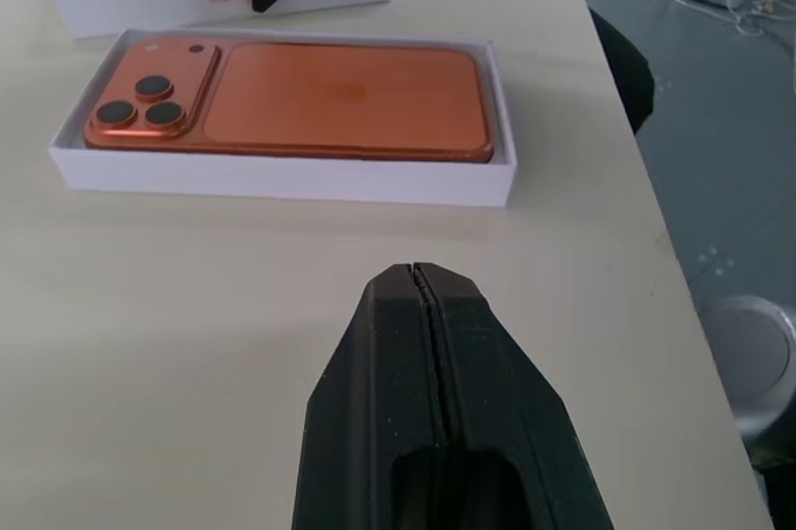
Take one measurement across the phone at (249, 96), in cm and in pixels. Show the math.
Physical size ≈ 15.3 cm
Edges: (105, 90), (487, 107)
Size in pixels = √((487 − 105)² + (107 − 90)²) = 382 px
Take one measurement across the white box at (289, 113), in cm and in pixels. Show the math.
Physical size ≈ 17.2 cm
Edges: (75, 105), (508, 123)
Size in pixels = √((508 − 75)² + (123 − 105)²) = 433 px
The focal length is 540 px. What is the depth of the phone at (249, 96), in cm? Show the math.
Distance from the camera = focal length × physical size ÷ size in pixels = 540 × 15.3 ÷ 382 = 21.6 cm
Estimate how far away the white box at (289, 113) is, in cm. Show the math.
Distance from the camera = focal length × physical size ÷ size in pixels = 540 × 17.2 ÷ 433 = 21.5 cm
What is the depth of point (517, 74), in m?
0.272
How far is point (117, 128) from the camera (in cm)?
19.8
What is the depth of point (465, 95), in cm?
22.2
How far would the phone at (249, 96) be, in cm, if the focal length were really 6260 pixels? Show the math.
Distance from the camera = focal length × physical size ÷ size in pixels = 6260 × 15.3 ÷ 382 = 250.7 cm
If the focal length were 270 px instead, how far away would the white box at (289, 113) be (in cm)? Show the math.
Distance from the camera = focal length × physical size ÷ size in pixels = 270 × 17.2 ÷ 433 = 10.7 cm
